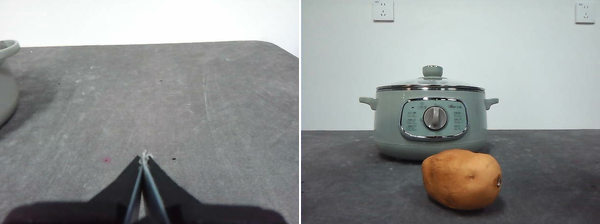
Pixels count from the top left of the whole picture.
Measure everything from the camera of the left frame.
Question: how far do I still have to push forward to be even with the pot handle near [1, 54]
Roughly is fine. Answer in a sentence.
Answer: Depth-wise, along the approach, the pot handle near [1, 54] lies in front of the fingers by 19 centimetres.

Question: Shift the hand to face the pot handle near [1, 54]: how much over and up or down? Roughly is fine. Answer in a sentence.
Answer: To center the pot handle near [1, 54] on the tool axis, the gripper moves 19 centimetres left and 4 centimetres up.

